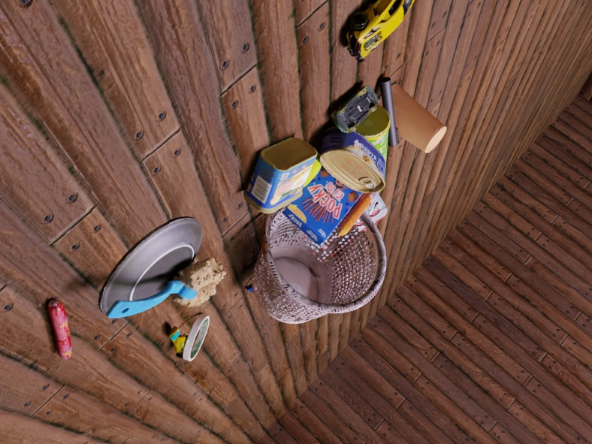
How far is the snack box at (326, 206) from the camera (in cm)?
118.2
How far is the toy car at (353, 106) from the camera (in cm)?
110.2
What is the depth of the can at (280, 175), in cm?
102.8
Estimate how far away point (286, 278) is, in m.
1.355
